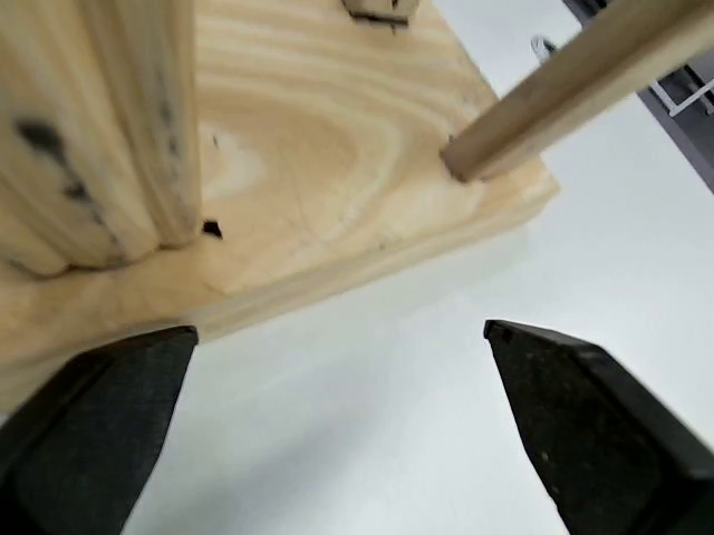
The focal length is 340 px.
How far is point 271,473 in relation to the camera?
0.108 meters

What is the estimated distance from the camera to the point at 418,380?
0.134 metres

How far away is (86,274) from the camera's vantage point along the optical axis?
0.089 m

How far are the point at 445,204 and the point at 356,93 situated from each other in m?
0.065

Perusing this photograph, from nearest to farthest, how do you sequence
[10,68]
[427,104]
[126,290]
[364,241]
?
[10,68] → [126,290] → [364,241] → [427,104]

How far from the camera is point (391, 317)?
14.0cm

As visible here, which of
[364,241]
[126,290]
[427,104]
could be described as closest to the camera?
[126,290]

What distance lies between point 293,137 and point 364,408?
10.5cm

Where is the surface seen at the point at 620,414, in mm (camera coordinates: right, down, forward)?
(44, 20, 55)

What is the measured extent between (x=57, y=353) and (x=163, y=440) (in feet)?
0.112

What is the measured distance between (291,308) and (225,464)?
0.055 m

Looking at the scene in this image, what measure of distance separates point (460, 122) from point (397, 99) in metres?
0.034

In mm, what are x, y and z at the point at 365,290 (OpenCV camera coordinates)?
(5, -1, 142)

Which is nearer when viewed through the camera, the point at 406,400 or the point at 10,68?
the point at 10,68

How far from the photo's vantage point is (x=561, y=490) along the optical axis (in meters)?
0.068

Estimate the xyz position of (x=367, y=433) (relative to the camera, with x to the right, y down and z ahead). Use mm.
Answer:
(5, 50, 121)

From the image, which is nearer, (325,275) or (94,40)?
(94,40)

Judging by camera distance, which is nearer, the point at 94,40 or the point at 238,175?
the point at 94,40

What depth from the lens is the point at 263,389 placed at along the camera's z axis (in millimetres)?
116

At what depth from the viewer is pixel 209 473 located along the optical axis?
0.336 ft

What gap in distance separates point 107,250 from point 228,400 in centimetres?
5.7

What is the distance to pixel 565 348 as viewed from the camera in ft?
0.220

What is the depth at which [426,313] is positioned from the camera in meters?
0.147
